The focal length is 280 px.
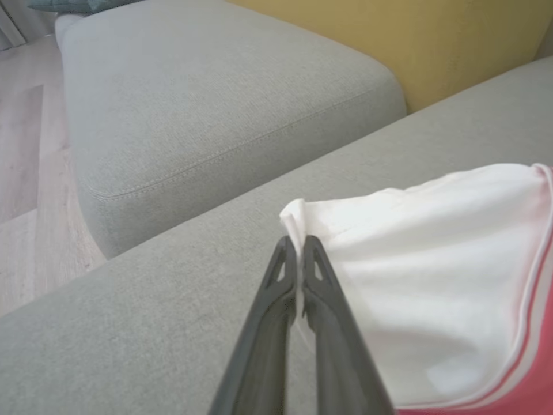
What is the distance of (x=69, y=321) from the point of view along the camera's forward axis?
8.35 inches

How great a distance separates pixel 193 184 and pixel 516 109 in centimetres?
39.8

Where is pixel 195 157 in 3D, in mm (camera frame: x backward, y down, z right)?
(-384, -66, -106)

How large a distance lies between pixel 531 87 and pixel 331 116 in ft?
0.88

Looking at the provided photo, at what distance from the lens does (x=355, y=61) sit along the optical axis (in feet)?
1.65

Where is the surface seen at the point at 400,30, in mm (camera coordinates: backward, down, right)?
(-498, -321, 223)

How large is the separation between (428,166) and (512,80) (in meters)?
0.27

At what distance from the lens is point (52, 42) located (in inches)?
93.62

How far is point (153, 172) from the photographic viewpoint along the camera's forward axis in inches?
14.69

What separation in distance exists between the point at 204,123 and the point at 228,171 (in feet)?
0.26

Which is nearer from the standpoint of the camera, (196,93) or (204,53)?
(196,93)

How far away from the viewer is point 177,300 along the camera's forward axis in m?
0.20

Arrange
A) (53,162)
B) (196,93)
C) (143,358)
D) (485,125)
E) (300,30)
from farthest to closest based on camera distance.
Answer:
1. (53,162)
2. (300,30)
3. (196,93)
4. (485,125)
5. (143,358)

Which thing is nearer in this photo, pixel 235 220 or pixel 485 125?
pixel 235 220

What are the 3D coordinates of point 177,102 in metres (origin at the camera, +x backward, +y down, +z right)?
(-0.441, -0.158, -0.148)

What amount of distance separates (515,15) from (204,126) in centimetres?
53.2

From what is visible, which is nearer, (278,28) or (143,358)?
(143,358)

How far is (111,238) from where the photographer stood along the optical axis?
38.2 centimetres

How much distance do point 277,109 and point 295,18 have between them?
492 mm

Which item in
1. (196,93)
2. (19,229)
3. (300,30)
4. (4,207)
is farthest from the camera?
(4,207)

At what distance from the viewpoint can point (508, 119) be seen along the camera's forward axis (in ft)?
0.94

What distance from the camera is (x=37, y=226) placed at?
0.86m

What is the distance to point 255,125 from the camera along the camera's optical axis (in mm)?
409
